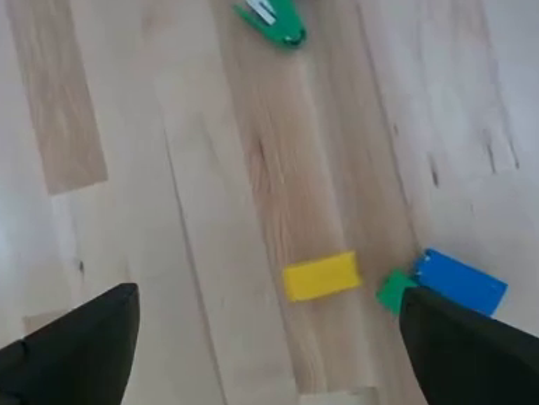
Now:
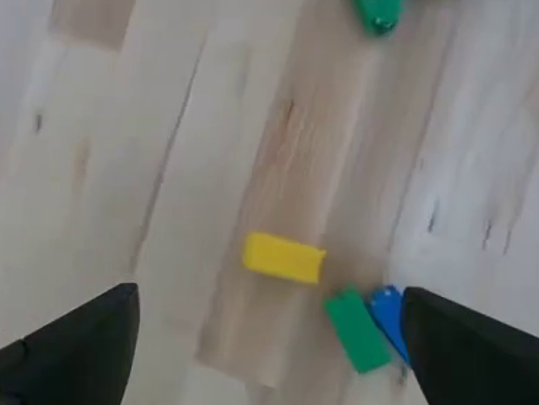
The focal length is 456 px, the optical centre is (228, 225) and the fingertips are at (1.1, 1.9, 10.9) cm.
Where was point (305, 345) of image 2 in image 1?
[382, 336]
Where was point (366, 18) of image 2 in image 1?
[276, 41]
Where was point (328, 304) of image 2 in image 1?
[379, 293]
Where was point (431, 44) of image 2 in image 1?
[344, 26]
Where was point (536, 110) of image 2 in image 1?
[473, 25]
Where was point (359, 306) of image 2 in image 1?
[405, 282]
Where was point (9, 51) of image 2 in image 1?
[32, 225]
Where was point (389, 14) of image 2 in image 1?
[294, 28]
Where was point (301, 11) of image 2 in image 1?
[225, 66]
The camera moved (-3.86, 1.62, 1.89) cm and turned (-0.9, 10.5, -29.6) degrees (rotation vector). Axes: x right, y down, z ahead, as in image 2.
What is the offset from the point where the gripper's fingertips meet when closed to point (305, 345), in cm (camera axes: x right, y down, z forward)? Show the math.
Same point in image 1: (382, 336)
Lens distortion: small
Without the rotation = (382, 336) rotated by (0.9, -10.5, 29.6) degrees = (227, 364)
Parallax in x = 227 - 305 = -78 px
Pixels from centre = 227 - 228 = -1 px
Depth = (focal length * move right - pixels from centre * move ahead) / parallax = (456 * (-3.86) - (-1) * 1.89) / (-78) = (-1760.16 - (-1.89)) / (-78) = -1758.27 / (-78) = 22.5 cm
Right of the camera = (x - centre x) * depth / focal length = (305 - 228) * 22.5 / 456 = 3.8 cm
Down from the camera = (y - centre y) * depth / focal length = (345 - 225) * 22.5 / 456 = 5.9 cm
From the fingertips = (right, down, depth) - fingertips = (3.8, 5.9, 22.5) - (1.1, 1.9, 10.9) = (2.7, 4.0, 11.6) cm
Is that point where the fingertips would close? no
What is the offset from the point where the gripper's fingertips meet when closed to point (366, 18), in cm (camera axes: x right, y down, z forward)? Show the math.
Same point in image 1: (276, 41)
Lens distortion: small
Without the rotation = (276, 41) rotated by (0.9, -10.5, 29.6) degrees = (281, 63)
Parallax in x = 281 - 366 = -85 px
Pixels from centre = 281 - 228 = 53 px
Depth = (focal length * move right - pixels from centre * move ahead) / parallax = (456 * (-3.86) - 53 * 1.89) / (-85) = (-1760.16 - 100.17) / (-85) = -1860.33 / (-85) = 21.9 cm
Right of the camera = (x - centre x) * depth / focal length = (366 - 228) * 21.9 / 456 = 6.6 cm
Down from the camera = (y - centre y) * depth / focal length = (18 - 225) * 21.9 / 456 = -9.9 cm
From the fingertips = (right, down, depth) - fingertips = (6.6, -9.9, 21.9) - (1.1, 1.9, 10.9) = (5.5, -11.8, 11.0) cm
Is that point where the fingertips would close? no
